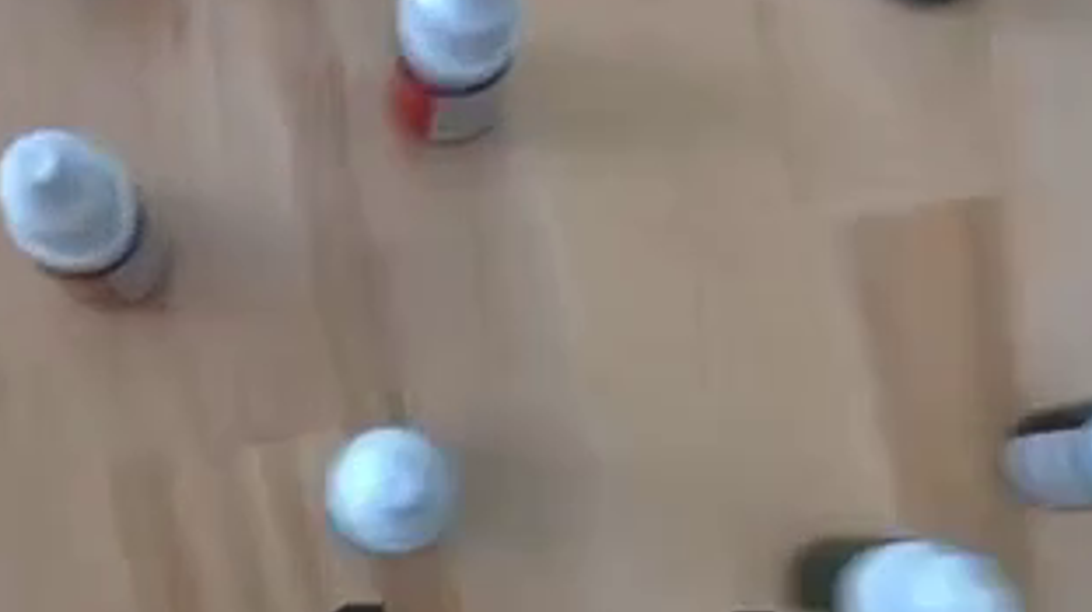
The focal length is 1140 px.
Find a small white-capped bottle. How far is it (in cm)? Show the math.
Position in the image: (71, 211)
Opposite edges: (38, 265), (127, 176)
Size in pixels = sqrt((127 - 38)**2 + (265 - 176)**2) = 126 px
Physical size ~ 1.8 cm
Depth = focal length * physical size / size in pixels = 1140 * 1.8 / 126 = 16.3 cm
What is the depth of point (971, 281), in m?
0.204
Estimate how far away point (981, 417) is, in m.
0.203
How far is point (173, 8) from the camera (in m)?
0.194
